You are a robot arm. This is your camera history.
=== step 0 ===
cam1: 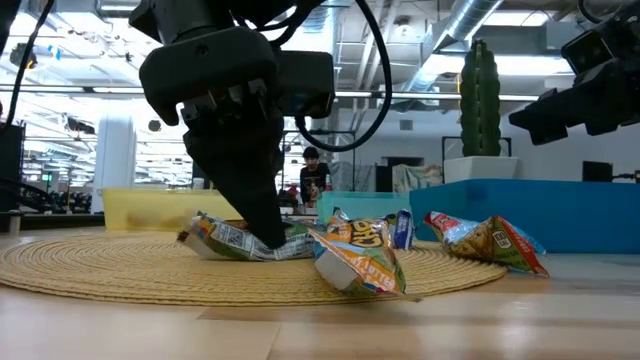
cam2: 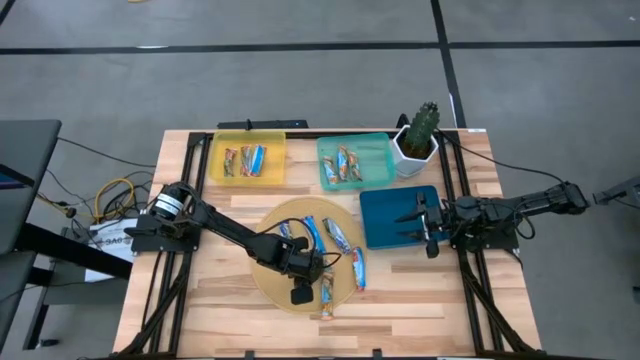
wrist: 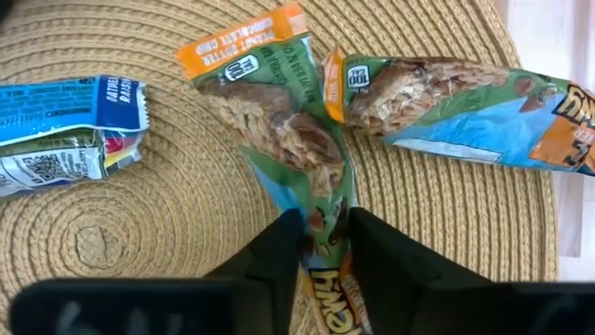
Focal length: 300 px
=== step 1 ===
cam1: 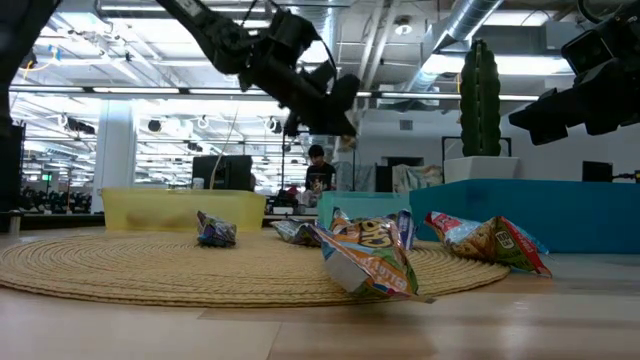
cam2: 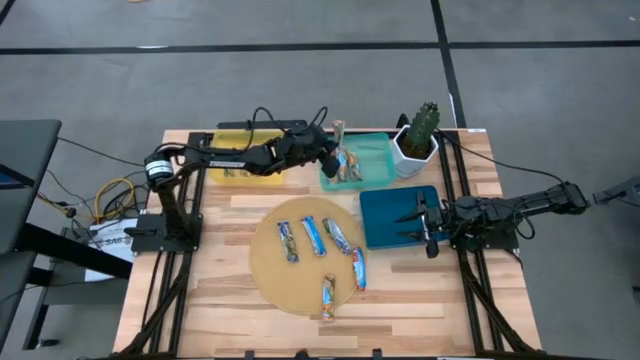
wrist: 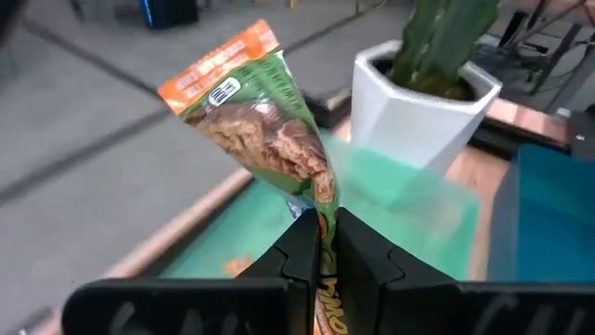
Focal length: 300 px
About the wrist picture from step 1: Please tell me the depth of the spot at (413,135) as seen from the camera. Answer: 28.8 centimetres.
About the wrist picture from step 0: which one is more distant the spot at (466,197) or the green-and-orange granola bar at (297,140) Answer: The spot at (466,197).
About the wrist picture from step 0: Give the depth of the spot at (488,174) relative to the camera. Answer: 13.1 centimetres.
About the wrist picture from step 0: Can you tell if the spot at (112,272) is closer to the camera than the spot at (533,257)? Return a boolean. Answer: True
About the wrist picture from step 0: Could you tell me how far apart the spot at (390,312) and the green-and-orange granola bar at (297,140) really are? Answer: 5.7 centimetres.
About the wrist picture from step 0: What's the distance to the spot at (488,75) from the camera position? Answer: 10.1 centimetres.
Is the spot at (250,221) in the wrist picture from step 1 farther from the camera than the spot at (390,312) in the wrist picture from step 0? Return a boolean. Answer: True
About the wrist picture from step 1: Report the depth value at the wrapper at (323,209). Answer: 10.4 centimetres.
